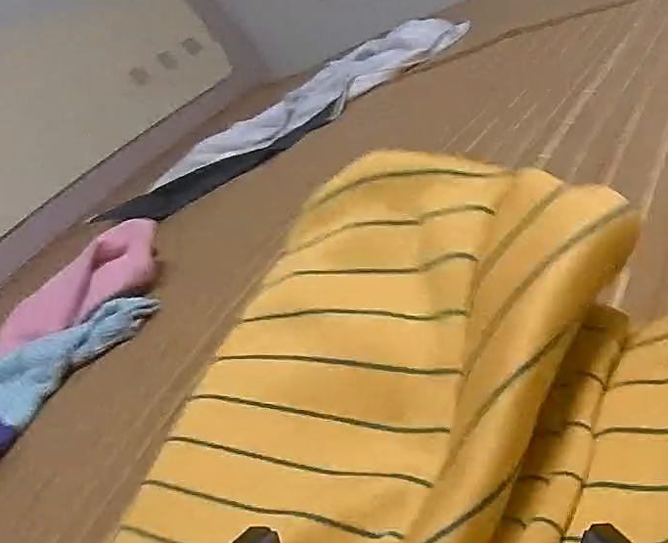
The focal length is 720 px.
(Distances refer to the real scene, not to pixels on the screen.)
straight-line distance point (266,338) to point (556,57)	55.1 centimeters
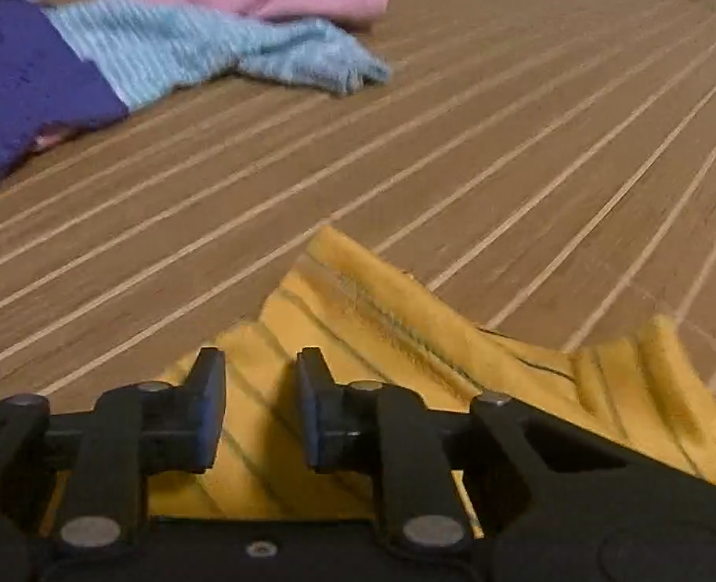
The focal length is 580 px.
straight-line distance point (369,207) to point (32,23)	29.0 centimeters
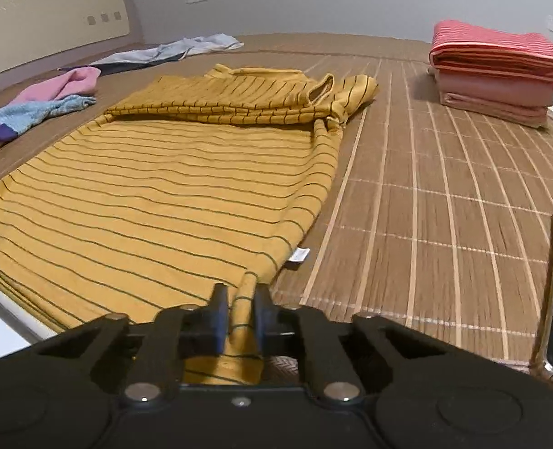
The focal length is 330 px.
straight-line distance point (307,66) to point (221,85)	32.0 centimeters
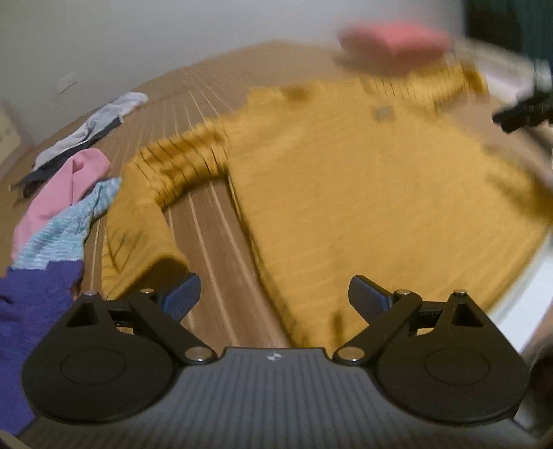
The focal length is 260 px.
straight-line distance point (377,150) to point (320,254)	16.9 centimeters
